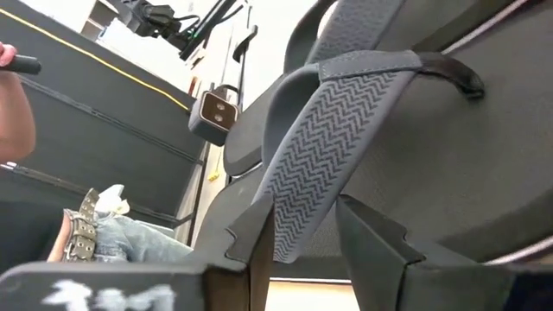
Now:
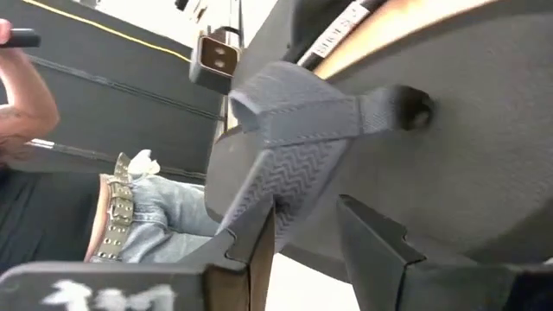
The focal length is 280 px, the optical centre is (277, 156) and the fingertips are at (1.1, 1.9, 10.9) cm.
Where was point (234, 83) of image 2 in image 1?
[230, 137]
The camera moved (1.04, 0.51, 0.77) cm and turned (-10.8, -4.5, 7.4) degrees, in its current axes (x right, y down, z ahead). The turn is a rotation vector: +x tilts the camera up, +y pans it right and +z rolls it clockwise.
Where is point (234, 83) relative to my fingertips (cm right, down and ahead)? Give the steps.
In image 1: (230, 137)
Lens distortion: small
Corrected for the turn = (230, 137) rotated by (10.8, 4.5, -7.4) degrees = (246, 88)
Shift in x = 246 - 234 = 12 px
Pixels from centre = 246 - 277 = -31 px
Depth = (focal length × move right - pixels from centre × move ahead) / shift = (280 × 1.04 - (-31) × 0.77) / 12 = (291.2 - (-23.87)) / 12 = 315.07 / 12 = 26.3 cm
Right of the camera = (x - centre x) × depth / focal length = (234 - 277) × 26.3 / 280 = -4.0 cm
Down from the camera = (y - centre y) × depth / focal length = (83 - 156) × 26.3 / 280 = -6.9 cm
Offset = (right, down, depth) - fingertips = (-4.0, -6.9, 26.3) - (1.1, 1.9, 10.9) = (-5.1, -8.8, 15.4) cm
Would the fingertips close on that exact spot? no
